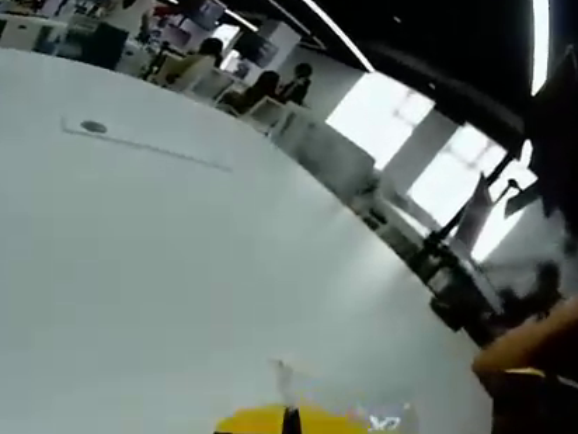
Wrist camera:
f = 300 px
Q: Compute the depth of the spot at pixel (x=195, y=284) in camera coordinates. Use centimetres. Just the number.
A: 21.1
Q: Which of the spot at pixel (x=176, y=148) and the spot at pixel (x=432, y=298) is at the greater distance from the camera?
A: spot at pixel (x=432, y=298)
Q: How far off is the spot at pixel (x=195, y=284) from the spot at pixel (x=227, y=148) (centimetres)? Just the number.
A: 43.7
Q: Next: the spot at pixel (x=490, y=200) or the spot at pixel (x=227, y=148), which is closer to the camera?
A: spot at pixel (x=227, y=148)
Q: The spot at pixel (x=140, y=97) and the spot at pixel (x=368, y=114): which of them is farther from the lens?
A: spot at pixel (x=368, y=114)
